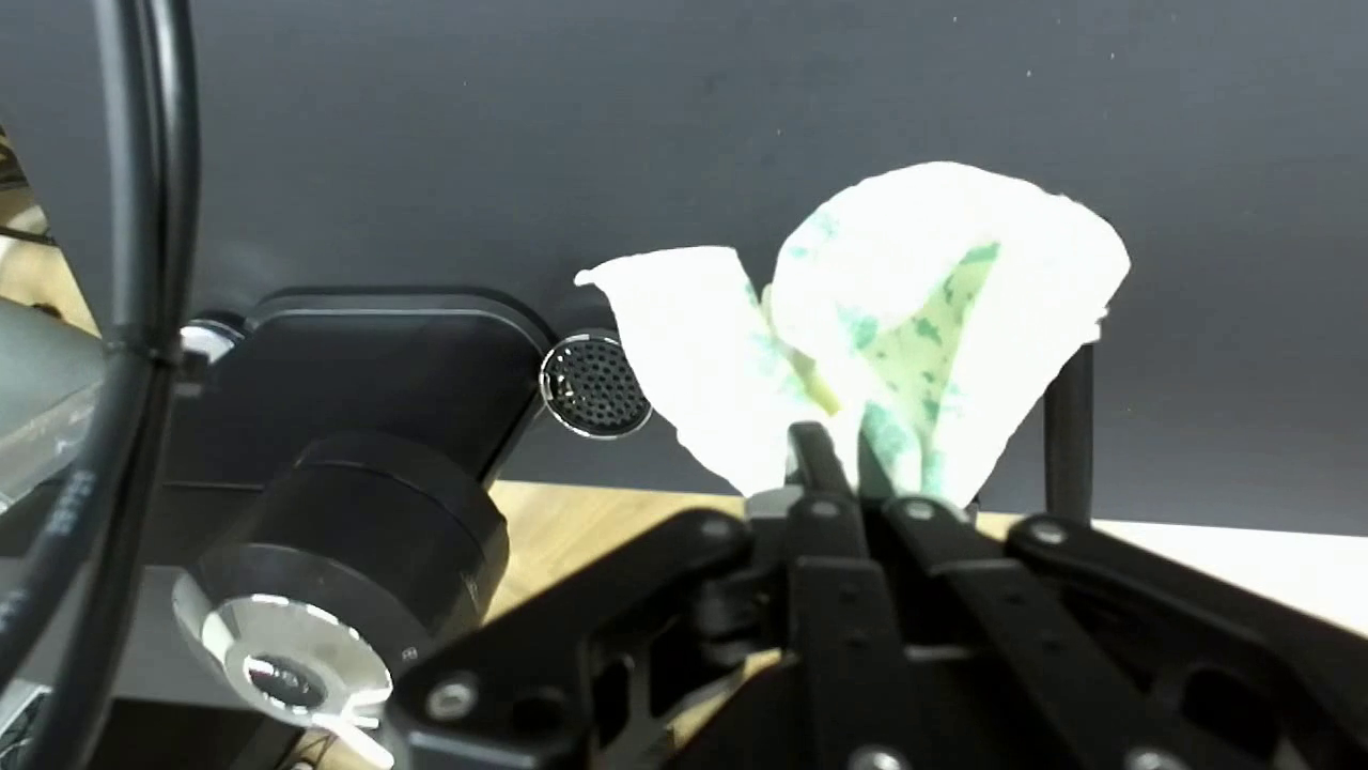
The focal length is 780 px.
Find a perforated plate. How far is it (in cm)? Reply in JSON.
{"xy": [591, 391], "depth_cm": 60.1}
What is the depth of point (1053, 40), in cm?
46.3
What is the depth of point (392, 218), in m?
0.585
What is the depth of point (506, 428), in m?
0.543
